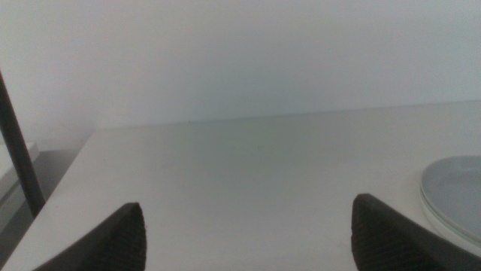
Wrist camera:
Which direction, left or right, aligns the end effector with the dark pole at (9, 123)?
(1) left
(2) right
(1)
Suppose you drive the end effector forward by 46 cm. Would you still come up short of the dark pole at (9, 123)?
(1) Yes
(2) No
(2)
